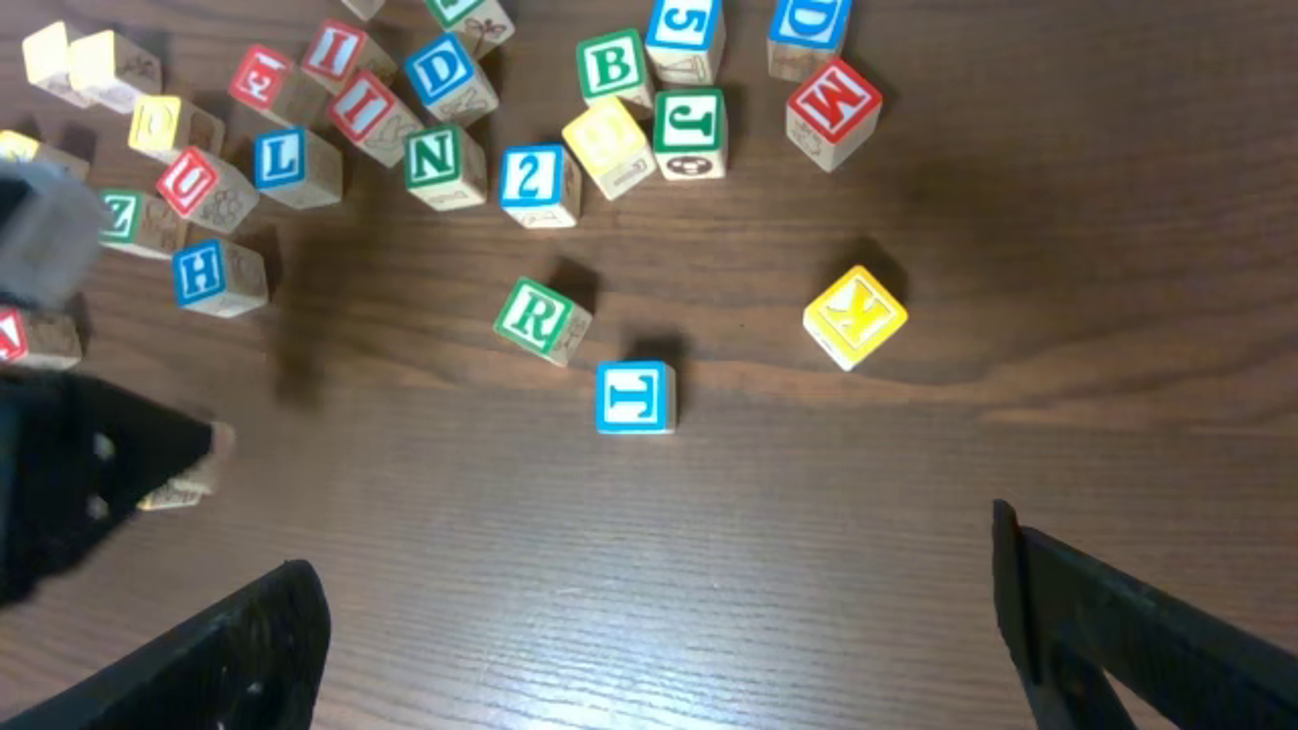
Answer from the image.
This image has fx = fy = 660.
What's the blue-topped cube at [633, 384]'s width, in cm?

3.3 cm

What's the grasp width for the yellow cube at [605, 138], in cm?

3.0 cm

Estimate the camera's range to the blue-topped cube at [633, 384]. In cm, please.

28.3 cm

